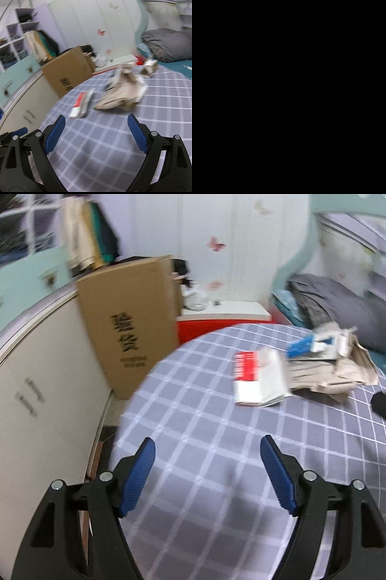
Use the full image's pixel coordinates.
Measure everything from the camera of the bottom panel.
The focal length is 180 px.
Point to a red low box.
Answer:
(223, 325)

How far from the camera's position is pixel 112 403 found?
1.18 meters

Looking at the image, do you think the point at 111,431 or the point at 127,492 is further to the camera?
the point at 111,431

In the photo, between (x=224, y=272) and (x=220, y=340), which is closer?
(x=220, y=340)

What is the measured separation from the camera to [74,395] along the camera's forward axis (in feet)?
2.50

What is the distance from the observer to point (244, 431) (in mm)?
200

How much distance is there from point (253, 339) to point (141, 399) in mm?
242

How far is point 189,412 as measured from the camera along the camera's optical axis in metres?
0.22

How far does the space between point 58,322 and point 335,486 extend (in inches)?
36.39

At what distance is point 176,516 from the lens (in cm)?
13.7

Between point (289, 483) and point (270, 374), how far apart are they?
192 mm

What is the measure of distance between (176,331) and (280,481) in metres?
1.04

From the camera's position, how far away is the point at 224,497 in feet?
0.49

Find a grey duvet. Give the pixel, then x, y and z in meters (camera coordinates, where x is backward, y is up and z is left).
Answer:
(342, 304), at (-0.771, 0.537, -0.925)

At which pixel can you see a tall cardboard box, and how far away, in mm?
[128, 322], 815 mm

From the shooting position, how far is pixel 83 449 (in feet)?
2.59

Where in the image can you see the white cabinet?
[27,402]

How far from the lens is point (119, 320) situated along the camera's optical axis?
0.81 meters

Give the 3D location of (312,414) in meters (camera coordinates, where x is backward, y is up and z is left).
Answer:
(-0.206, -0.036, -0.160)

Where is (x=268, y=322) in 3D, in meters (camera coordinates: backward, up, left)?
(-1.195, 0.482, -0.544)

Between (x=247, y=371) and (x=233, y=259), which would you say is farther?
(x=233, y=259)
